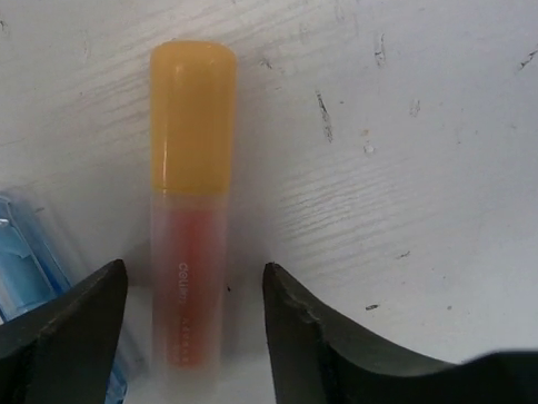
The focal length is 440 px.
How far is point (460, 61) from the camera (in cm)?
13.2
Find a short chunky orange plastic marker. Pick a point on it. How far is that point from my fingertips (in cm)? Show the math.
Where the fingertips would meet: at (194, 274), depth ≈ 14.9 cm
Short chunky orange plastic marker: at (193, 74), depth ≈ 11.6 cm
Ahead = object depth - fingertip depth = 11.6 - 14.9 = -3.3 cm
Right of the fingertips ≈ 0.1 cm
Down from the fingertips ≈ -5.7 cm
Distance = sqrt(ahead^2 + right^2 + down^2) = sqrt((-3.3)^2 + 0.1^2 + (-5.7)^2) = 6.6 cm
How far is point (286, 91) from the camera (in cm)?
13.4
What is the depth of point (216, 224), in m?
0.132
